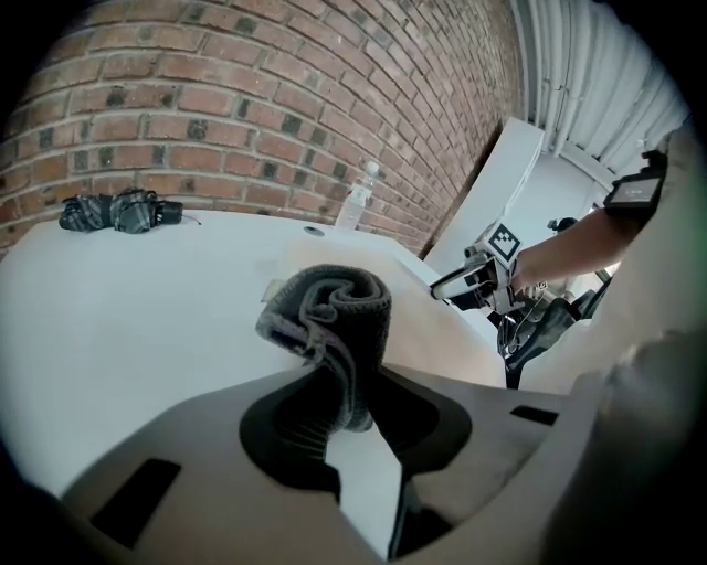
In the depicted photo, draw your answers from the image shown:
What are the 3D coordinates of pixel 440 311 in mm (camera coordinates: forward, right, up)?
(269, 153, -50)

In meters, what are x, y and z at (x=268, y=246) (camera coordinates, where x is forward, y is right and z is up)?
(0.295, -0.158, 0.070)

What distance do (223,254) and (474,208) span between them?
1.310 meters

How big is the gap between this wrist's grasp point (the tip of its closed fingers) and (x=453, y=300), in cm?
26.4

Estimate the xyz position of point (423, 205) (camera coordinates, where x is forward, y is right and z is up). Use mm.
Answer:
(835, 396, 429)

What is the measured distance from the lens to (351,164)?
0.448 m

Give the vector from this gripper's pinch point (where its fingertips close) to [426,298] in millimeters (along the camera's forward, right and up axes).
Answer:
(179, 129, 25)

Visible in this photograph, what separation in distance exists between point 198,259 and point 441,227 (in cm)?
141.3

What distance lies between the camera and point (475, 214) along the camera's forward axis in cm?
91.4

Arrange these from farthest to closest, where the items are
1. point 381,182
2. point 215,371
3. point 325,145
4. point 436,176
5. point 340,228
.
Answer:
point 436,176
point 381,182
point 340,228
point 325,145
point 215,371

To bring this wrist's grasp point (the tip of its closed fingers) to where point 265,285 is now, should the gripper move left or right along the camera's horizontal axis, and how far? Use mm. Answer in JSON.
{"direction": "left", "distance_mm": 130}

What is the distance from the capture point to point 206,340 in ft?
0.426

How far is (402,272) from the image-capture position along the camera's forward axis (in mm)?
343

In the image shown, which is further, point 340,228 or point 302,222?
point 340,228

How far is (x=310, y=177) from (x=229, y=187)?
0.211 metres

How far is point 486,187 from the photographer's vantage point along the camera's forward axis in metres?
0.833

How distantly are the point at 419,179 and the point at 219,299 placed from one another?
2.766 ft

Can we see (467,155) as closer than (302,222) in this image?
No

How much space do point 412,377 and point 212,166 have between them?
0.472 metres

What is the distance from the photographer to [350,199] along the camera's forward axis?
0.449 metres

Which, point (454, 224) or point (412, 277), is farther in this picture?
point (454, 224)

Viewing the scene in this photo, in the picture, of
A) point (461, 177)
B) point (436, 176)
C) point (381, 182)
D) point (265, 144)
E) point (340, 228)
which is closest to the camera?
point (265, 144)

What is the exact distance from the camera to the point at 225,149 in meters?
0.242

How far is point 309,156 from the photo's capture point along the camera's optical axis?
1.190ft

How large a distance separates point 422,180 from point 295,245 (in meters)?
0.698

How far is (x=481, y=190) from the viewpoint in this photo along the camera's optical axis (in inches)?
33.89

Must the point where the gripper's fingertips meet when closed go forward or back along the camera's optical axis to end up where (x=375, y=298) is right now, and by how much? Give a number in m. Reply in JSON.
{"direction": "back", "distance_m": 0.026}
